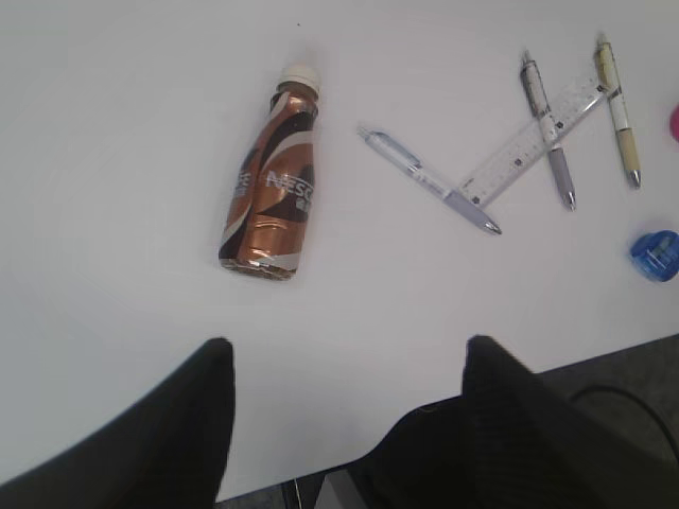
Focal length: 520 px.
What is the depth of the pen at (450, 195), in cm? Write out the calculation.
True span ≈ 14.8 cm
Edges: (360, 126), (500, 234)
Apparent span = √((500 − 360)² + (234 − 126)²) = 177 px
Depth = focal length × true span ÷ apparent span = 520 × 14.8 ÷ 177 = 43.5 cm
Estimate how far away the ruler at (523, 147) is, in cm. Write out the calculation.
True span ≈ 15.9 cm
Edges: (469, 198), (598, 80)
Apparent span = √((598 − 469)² + (198 − 80)²) = 175 px
Depth = focal length × true span ÷ apparent span = 520 × 15.9 ÷ 175 = 47.2 cm
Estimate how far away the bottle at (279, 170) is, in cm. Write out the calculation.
True span ≈ 5.1 cm
Edges: (243, 162), (313, 178)
Apparent span = √((313 − 243)² + (178 − 162)²) = 72 px
Depth = focal length × true span ÷ apparent span = 520 × 5.1 ÷ 72 = 36.8 cm
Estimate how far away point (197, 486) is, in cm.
9.4
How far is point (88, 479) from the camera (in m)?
0.067
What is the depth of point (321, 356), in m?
0.407
